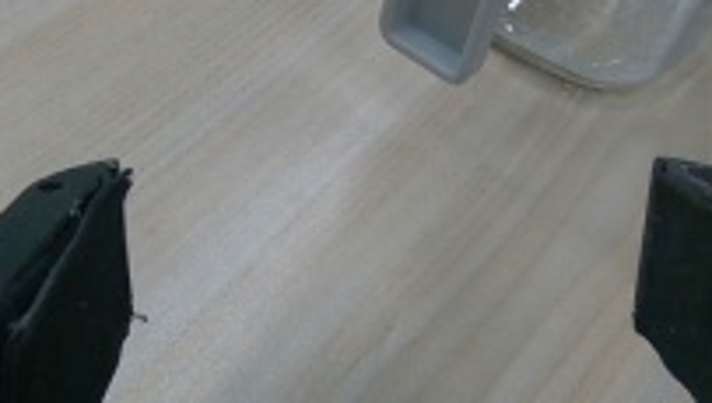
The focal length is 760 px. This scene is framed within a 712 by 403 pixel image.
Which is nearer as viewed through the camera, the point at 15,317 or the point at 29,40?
the point at 15,317

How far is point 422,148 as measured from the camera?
17.0 cm

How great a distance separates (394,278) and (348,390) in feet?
0.08

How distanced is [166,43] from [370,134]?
54 millimetres

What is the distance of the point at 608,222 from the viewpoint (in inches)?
6.51

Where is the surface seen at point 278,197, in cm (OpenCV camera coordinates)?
(-1.6, -0.1, 15.9)

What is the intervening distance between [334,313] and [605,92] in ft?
0.29

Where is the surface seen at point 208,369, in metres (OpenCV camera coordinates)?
(-0.027, 0.030, 0.137)

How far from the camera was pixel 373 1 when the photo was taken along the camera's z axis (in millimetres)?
196

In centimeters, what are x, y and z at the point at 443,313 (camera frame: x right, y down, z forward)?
(1.7, 2.1, 14.9)

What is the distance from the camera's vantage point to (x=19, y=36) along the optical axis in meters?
0.17

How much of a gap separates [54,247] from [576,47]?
13.6 cm

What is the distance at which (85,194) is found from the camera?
0.09 meters

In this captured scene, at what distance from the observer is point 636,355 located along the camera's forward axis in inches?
5.86

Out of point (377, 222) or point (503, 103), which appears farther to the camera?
point (503, 103)

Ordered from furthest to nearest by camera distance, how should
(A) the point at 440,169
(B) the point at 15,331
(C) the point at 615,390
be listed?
1. (A) the point at 440,169
2. (C) the point at 615,390
3. (B) the point at 15,331

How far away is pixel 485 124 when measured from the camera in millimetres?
177

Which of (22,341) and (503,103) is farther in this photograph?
(503,103)

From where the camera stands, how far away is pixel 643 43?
0.569 feet

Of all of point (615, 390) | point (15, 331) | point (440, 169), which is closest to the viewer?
point (15, 331)

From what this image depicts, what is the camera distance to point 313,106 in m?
0.17

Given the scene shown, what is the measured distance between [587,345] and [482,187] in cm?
3.9

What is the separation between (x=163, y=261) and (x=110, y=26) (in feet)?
0.22
